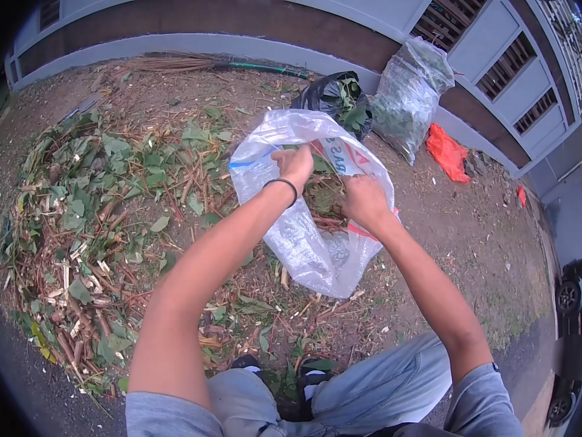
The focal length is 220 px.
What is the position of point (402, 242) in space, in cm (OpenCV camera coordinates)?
(17.1, 3.7, 31.4)

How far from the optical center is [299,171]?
35.7 centimetres

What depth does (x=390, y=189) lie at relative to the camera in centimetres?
38.5

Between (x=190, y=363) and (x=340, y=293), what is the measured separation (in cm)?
31.2

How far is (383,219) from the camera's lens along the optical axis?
0.338 m

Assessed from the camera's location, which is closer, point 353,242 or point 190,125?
point 353,242

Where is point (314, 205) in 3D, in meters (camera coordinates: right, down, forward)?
(0.059, -0.032, 0.566)

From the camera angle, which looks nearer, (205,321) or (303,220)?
(303,220)

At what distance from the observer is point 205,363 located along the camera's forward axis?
1.622 ft

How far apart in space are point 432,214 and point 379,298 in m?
0.666

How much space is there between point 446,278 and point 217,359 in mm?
600

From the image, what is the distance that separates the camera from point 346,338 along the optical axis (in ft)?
2.245

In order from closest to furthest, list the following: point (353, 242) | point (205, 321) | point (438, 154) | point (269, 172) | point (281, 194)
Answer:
point (281, 194) → point (353, 242) → point (269, 172) → point (205, 321) → point (438, 154)

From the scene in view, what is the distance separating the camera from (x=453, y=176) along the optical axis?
4.707ft

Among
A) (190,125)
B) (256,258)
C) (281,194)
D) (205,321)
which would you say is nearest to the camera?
(281,194)

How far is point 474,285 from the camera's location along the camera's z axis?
0.989 metres

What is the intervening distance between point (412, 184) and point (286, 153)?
1048 mm

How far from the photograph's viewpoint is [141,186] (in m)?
0.673

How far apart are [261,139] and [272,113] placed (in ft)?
0.420

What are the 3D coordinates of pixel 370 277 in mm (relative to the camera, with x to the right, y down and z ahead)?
(305, 229, 807)

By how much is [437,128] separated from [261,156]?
1.691 meters

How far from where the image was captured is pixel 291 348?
61.1cm

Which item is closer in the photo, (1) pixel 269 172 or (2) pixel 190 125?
(1) pixel 269 172
